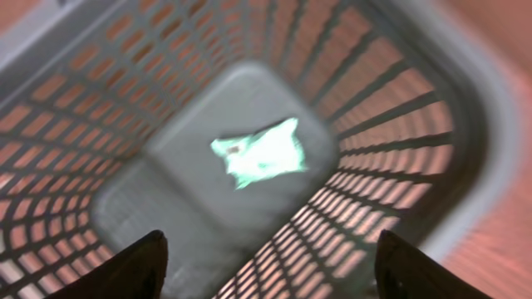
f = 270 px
**Horizontal and vertical move so the jaws point at the grey gridded bin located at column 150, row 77?
A: 12.5 cm to the left, 1.5 cm up B: 12.5 cm to the right, 1.5 cm up**
A

**Sideways move to line up with the pale green packet, please.**
0.6 cm to the left

**How far forward until the jaws are level with the grey gridded bin?
A: 15.2 cm B: 10.3 cm C: 22.4 cm**
C

